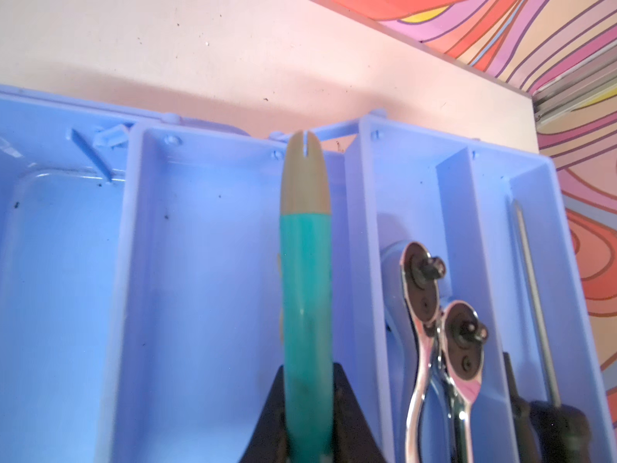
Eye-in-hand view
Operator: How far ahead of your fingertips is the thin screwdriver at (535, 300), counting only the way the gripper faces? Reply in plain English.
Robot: The remaining forward travel before the fingers are even with the thin screwdriver at (535, 300) is 4.5 cm.
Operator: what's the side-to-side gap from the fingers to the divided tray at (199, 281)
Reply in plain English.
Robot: Centering the tool tip on the divided tray at (199, 281) calls for a sideways translation of 4.9 cm to the left.
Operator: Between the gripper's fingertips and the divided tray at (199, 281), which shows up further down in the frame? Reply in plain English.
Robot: The gripper's fingertips are further down in the frame.
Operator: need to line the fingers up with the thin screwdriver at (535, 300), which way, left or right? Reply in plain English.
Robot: The thin screwdriver at (535, 300) lies to the gripper's right.
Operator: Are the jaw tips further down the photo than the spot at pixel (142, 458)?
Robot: No.
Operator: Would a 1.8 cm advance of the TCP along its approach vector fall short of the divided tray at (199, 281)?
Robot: Yes.
